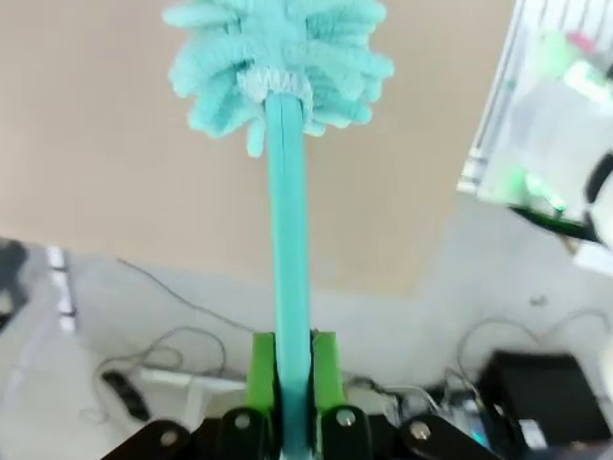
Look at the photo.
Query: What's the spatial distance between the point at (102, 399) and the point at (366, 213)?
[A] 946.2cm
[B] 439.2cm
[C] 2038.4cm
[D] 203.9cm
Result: D
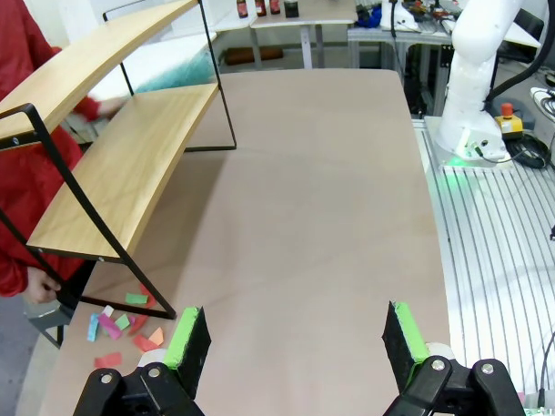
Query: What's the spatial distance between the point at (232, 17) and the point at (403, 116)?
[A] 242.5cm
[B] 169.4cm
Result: B
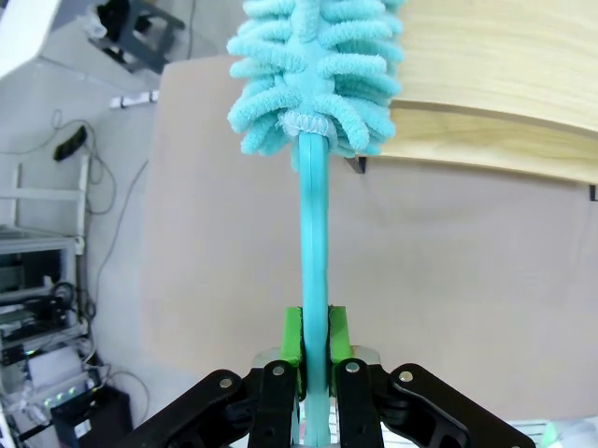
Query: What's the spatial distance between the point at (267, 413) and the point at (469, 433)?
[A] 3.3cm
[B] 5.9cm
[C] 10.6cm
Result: B
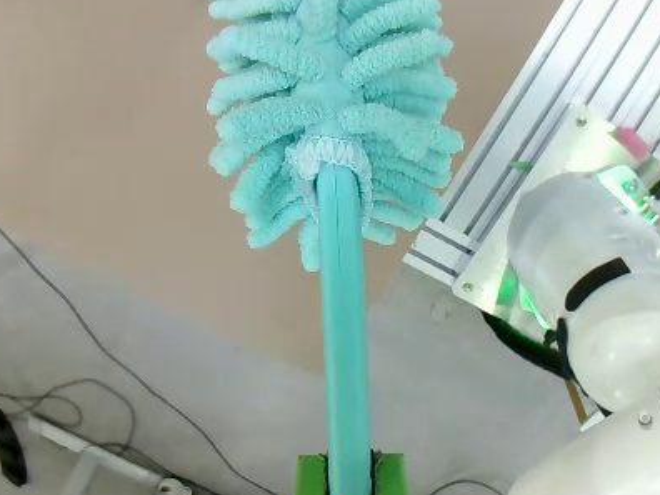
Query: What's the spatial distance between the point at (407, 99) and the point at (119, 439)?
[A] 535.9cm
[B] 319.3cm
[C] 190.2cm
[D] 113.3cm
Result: C
